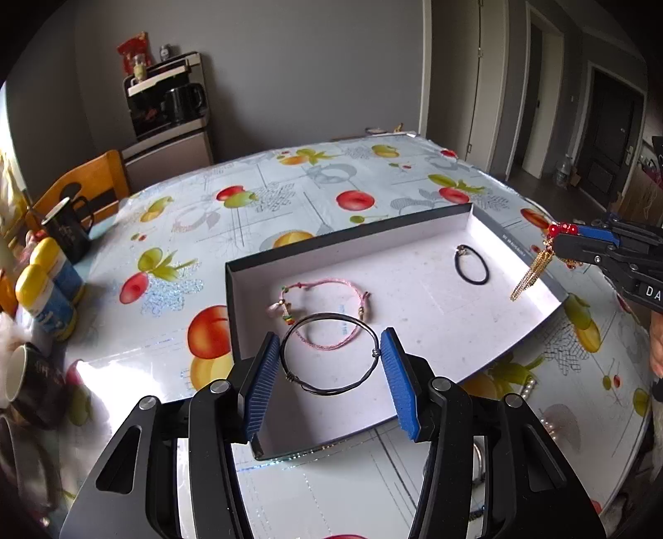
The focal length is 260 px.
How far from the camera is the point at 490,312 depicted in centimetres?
21.2

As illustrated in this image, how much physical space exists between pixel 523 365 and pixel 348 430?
164 millimetres

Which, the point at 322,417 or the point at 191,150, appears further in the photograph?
the point at 191,150

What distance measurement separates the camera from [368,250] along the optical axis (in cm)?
26.8

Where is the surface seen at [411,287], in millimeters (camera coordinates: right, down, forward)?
(77, 13, 240)

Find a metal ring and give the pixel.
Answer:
[479, 459]

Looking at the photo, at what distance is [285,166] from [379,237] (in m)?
0.303

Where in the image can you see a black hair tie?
(460, 265)

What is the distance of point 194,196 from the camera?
0.410 m

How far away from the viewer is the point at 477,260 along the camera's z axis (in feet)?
0.859

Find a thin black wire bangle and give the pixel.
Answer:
(331, 317)

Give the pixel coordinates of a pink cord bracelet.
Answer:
(327, 281)

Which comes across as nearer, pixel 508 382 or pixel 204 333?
pixel 508 382

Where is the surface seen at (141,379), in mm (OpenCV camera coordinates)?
(-182, 101, 178)

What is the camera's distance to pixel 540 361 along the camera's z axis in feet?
0.561

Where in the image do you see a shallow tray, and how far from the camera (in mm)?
[352,233], 248 mm

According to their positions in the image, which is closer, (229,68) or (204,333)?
(204,333)

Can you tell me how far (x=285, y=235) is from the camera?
310 mm

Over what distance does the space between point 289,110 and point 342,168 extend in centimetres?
100.6

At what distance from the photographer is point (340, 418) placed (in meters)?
0.160

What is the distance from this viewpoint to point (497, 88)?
137.3 centimetres

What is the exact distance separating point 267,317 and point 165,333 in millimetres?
113
